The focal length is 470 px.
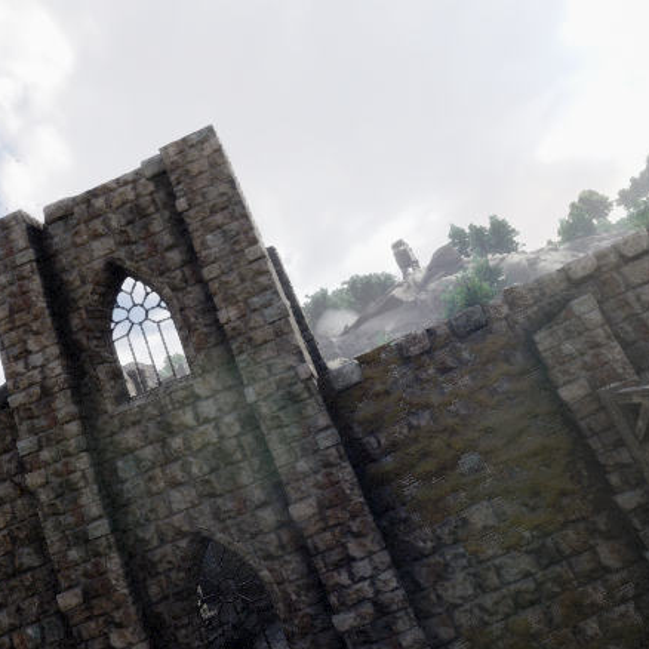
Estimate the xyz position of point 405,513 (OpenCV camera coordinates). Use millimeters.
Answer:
(1480, 3517, 8731)

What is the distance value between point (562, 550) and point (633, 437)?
8.51 feet

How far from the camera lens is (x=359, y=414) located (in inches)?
361

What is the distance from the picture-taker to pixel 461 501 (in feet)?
28.5

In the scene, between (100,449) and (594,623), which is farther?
(100,449)

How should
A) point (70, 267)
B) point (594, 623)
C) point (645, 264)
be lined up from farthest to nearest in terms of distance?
point (70, 267)
point (645, 264)
point (594, 623)

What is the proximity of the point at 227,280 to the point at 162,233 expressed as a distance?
2048mm

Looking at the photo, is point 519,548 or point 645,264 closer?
point 519,548

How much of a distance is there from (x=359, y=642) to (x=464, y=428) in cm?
417

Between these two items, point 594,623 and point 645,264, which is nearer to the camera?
point 594,623

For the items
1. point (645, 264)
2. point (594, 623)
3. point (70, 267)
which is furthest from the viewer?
point (70, 267)

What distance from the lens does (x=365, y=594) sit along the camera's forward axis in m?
8.17

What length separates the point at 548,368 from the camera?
8.79m

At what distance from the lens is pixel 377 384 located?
9255 millimetres

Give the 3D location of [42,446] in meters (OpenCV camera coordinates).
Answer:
(-5.65, 2.46, 9.12)

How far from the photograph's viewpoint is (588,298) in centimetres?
895

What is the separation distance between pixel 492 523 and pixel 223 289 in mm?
6756

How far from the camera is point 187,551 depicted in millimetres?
8809

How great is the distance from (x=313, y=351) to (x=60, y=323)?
6.93 meters

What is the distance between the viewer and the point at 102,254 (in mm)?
10326

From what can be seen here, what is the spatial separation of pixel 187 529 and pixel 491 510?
570 cm

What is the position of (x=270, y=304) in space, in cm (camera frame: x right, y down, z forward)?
(-110, -38, 945)

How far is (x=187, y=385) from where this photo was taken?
9.50m
